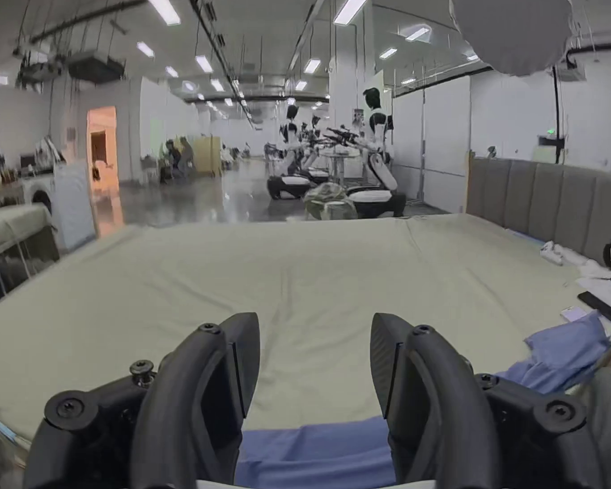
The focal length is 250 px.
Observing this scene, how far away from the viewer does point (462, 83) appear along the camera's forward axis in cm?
216.9

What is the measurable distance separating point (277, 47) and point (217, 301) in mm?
9249

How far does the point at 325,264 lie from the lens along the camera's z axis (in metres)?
0.795

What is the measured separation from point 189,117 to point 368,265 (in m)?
8.301

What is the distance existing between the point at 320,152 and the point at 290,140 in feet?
3.996

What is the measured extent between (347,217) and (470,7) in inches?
65.20

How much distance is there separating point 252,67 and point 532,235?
30.153 feet

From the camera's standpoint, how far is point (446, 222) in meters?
1.202

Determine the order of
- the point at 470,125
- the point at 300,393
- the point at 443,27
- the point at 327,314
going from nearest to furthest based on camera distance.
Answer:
the point at 300,393
the point at 327,314
the point at 470,125
the point at 443,27

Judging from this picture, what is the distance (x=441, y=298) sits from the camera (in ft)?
1.869

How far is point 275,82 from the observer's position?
7519mm

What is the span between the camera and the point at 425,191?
135.71 inches

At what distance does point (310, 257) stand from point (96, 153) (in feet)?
26.912

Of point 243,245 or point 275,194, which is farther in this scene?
point 275,194

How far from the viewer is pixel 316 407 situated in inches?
12.83

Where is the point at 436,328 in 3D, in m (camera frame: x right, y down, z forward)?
(0.268, 0.182, 0.470)

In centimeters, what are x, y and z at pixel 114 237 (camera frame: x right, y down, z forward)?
(-89.0, 0.2, 97.8)

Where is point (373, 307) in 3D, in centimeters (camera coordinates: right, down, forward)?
(15.4, 14.8, 56.4)

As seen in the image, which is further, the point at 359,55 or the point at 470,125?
the point at 359,55

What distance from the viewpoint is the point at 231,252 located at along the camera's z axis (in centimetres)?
88.4

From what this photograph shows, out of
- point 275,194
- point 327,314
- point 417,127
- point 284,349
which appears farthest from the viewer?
point 275,194

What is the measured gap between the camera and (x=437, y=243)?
3.043ft

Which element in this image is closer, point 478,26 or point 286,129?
point 478,26
